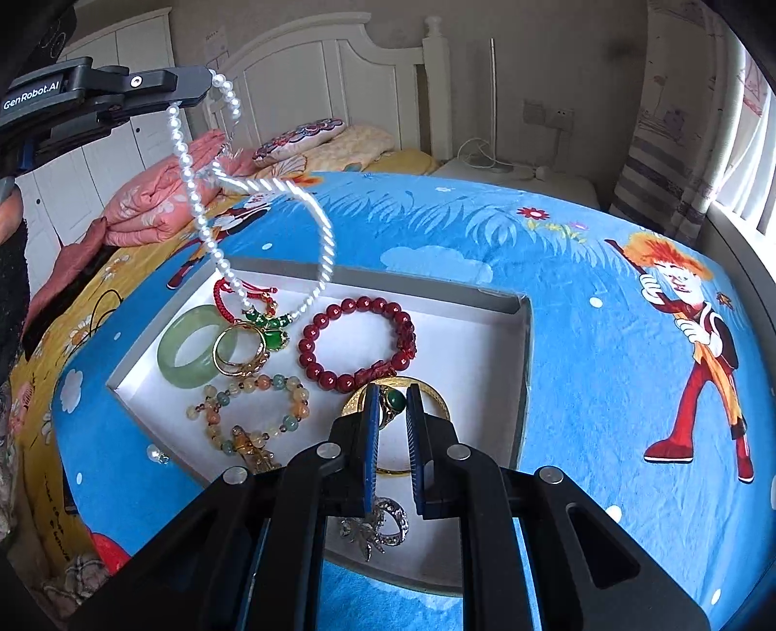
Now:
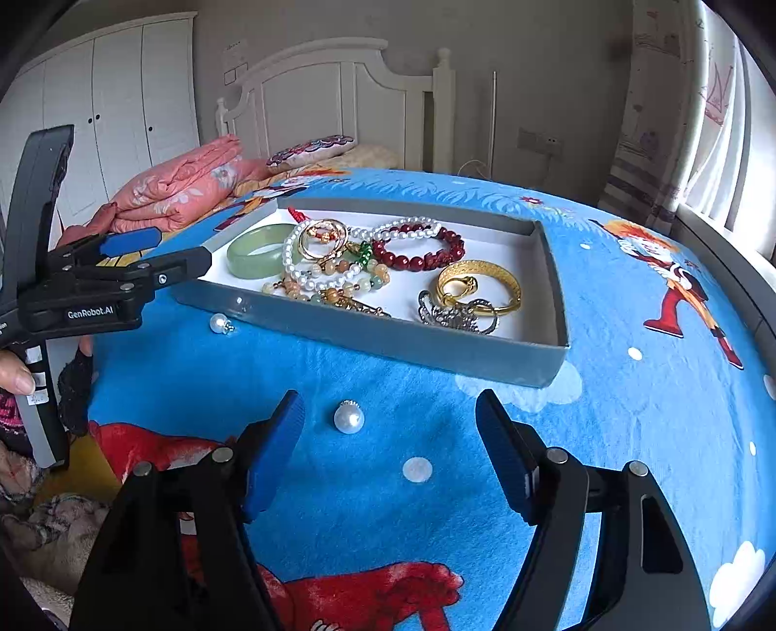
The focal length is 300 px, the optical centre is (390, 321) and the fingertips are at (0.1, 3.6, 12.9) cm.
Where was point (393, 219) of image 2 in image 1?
[334, 289]
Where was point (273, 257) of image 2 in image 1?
[197, 366]
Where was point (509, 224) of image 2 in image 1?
[484, 301]
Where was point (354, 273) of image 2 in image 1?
[275, 392]
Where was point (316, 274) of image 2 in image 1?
[235, 394]
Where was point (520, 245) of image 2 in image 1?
[500, 324]
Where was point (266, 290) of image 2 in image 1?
[188, 420]
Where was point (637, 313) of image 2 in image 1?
[642, 435]
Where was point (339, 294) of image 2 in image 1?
[248, 444]
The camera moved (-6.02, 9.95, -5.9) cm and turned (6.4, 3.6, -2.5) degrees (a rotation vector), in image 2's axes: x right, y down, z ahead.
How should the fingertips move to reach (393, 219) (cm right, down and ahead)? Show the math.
In image 1: (334, 289)
Lens distortion: small
Without the rotation = (334, 289) rotated by (-6.4, -3.6, 2.5) degrees = (315, 320)
Parallax in y = 320 - 219 = 101 px
Pixels from centre = 320 - 321 = -1 px
Depth = (focal length × move down - pixels from centre × move ahead) / parallax = (300 × 9.95 - (-1) × (-5.9)) / 101 = (2985 - 5.9) / 101 = 2979.1 / 101 = 29.5 cm
Right of the camera ≈ 0.3 cm
Down from the camera ≈ -10.4 cm
Offset = (right, down, depth) - fingertips = (0.3, -10.4, 29.5) - (0.1, 3.6, 12.9) = (0.2, -14.0, 16.6) cm
Would closing now pinch that exact spot? no
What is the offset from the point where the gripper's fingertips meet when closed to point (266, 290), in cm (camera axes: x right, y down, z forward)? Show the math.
In image 1: (188, 420)
Lens distortion: too large to triangulate
Depth by eye ≈ 20.7 cm
Right of the camera ≈ -9.1 cm
Down from the camera ≈ -2.3 cm
Offset = (right, down, depth) - fingertips = (-9.1, -2.3, 20.7) - (0.1, 3.6, 12.9) = (-9.2, -5.9, 7.8) cm
Would closing now pinch that exact spot? no
